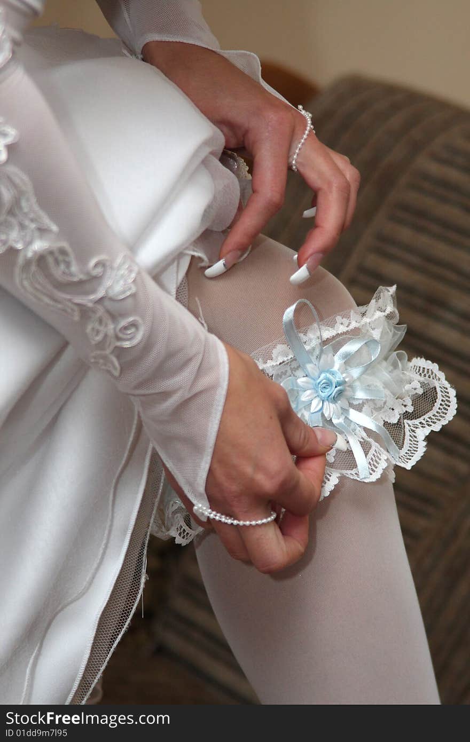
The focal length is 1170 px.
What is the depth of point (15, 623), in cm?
58.4
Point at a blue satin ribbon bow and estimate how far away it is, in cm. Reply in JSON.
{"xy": [335, 386], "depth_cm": 60.5}
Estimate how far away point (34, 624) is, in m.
0.596
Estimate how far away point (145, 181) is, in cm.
55.3
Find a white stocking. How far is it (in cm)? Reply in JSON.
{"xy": [344, 558], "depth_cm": 60.1}
